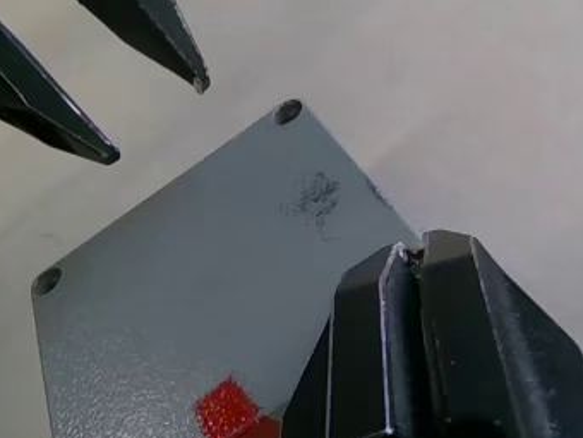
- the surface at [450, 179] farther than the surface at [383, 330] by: 10.2 centimeters
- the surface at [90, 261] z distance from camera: 15.0 centimeters
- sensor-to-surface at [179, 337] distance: 11.4 centimeters
